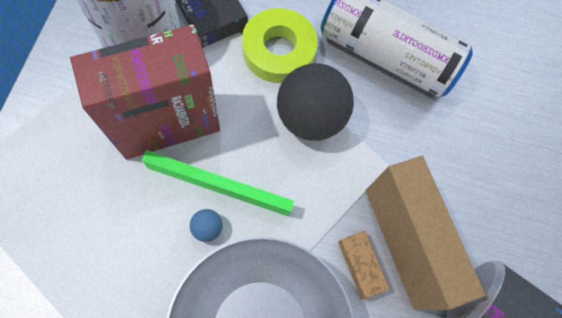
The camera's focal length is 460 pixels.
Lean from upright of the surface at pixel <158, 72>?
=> ~90°
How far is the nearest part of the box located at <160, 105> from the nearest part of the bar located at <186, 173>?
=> ~6 mm
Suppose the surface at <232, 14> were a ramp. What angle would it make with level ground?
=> ~0°
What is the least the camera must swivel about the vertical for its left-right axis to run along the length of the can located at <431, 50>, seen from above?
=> ~30°
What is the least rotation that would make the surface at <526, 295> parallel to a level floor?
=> ~24°
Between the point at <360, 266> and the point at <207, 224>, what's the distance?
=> ~129 mm
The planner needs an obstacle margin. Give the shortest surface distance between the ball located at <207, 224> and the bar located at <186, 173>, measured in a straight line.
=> ~18 mm
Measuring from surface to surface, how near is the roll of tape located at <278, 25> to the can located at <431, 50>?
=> ~6 mm
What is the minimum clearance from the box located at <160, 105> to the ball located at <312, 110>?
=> ~51 mm
